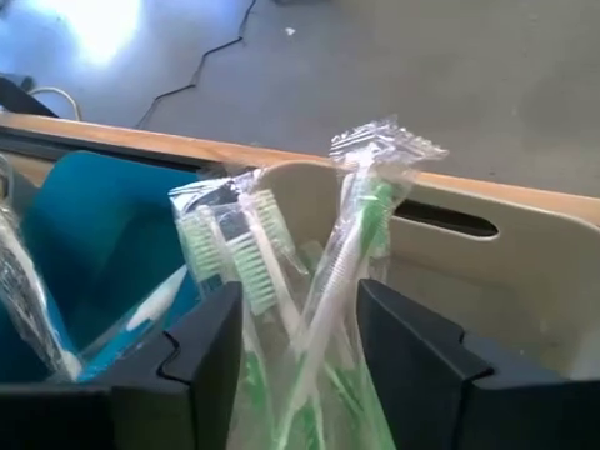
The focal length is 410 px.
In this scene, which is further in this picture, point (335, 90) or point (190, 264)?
point (335, 90)

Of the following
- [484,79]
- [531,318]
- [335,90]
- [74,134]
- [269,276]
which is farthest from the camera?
[335,90]

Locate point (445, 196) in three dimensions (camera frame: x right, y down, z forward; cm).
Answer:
(5.2, -1.0, 14.9)

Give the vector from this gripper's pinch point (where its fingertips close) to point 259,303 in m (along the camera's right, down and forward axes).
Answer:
(-0.017, 0.010, 0.039)

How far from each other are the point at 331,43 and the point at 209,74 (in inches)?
19.45

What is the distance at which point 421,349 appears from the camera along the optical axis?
7.2 cm

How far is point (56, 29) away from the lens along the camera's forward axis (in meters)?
2.073

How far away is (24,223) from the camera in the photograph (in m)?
0.223

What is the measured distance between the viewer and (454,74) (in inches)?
50.71

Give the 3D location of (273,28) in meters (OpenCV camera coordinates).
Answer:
(-0.109, -0.783, 1.596)

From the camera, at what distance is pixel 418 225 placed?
178 mm

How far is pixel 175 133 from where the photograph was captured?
1.513 m

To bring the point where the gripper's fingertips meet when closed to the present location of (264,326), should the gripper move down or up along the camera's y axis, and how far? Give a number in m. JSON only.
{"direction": "down", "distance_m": 0.020}

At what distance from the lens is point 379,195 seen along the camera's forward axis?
0.139m

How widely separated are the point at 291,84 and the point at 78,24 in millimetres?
1402

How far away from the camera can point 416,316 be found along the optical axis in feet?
0.269

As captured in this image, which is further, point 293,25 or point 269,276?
point 293,25

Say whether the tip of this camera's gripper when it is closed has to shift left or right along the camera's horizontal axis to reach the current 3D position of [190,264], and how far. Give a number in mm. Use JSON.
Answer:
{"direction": "left", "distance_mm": 47}

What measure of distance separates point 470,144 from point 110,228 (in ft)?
3.657

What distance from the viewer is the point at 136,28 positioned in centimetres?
186.4

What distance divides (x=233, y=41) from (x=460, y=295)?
5.457 feet

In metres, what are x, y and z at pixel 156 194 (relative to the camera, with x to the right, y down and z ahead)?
(-0.092, -0.020, 0.253)

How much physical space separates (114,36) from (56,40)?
419 mm

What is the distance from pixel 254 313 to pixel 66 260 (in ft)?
0.545

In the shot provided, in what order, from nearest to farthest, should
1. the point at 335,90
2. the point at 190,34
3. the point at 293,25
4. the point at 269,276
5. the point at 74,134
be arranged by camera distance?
the point at 269,276, the point at 74,134, the point at 335,90, the point at 293,25, the point at 190,34

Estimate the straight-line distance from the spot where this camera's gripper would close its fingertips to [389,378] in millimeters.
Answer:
32
